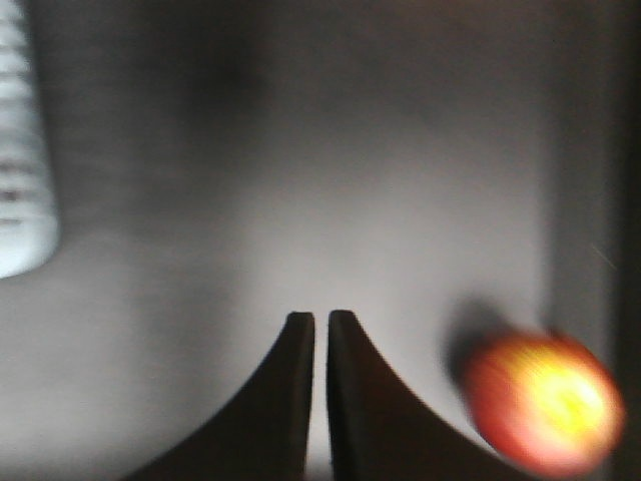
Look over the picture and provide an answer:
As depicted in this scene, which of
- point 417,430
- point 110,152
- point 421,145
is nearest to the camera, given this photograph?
point 417,430

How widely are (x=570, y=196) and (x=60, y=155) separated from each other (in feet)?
0.99

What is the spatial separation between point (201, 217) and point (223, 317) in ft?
0.19

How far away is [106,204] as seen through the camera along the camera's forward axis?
264 millimetres

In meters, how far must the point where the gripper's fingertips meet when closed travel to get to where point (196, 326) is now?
0.17

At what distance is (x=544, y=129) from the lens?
1.003 feet

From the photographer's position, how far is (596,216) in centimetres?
31.2

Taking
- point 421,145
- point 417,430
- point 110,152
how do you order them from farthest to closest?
1. point 421,145
2. point 110,152
3. point 417,430

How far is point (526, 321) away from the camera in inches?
13.05

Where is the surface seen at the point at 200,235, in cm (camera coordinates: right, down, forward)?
(-6.4, 0.4, 27.4)

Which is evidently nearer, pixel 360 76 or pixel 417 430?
pixel 417 430

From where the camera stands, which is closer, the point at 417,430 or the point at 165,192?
the point at 417,430

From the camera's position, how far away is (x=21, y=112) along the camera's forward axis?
233 mm

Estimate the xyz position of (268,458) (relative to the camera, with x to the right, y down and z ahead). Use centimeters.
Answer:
(-0.7, 3.1, 6.9)

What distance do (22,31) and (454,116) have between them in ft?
0.75

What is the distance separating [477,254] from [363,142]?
4.24 inches

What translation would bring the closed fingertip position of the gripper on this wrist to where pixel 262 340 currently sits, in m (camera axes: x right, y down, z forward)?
(-0.029, 0.028, 0.141)

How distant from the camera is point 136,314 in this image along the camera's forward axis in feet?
0.89

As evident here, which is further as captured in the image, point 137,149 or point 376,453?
point 137,149

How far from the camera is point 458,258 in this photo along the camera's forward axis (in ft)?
1.04

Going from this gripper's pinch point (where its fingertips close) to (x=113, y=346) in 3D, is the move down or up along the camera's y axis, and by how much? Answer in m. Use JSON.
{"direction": "down", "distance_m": 0.033}

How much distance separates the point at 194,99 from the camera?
27.1 centimetres

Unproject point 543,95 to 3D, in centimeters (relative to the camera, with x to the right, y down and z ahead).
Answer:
(13.4, -8.0, 30.0)

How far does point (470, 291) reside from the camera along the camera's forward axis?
329mm

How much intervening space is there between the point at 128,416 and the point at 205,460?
0.25m

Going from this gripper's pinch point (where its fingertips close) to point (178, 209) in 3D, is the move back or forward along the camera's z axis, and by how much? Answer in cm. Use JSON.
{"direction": "forward", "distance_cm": 15.1}

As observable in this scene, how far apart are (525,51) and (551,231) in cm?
11.8
